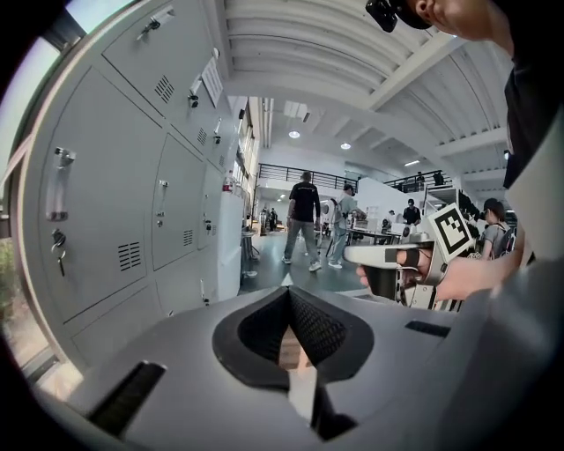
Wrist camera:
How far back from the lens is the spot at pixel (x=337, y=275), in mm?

About 2123 mm.

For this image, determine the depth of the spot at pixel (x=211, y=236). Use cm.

75.6 cm, roughly.

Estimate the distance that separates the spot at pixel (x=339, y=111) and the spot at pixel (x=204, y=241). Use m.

approx 2.143 m

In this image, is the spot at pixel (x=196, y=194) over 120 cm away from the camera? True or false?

False.

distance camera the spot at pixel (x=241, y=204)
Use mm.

The spot at pixel (x=241, y=204) sits about 1311 mm away.

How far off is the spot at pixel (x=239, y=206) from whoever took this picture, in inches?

It's 49.5 in away.

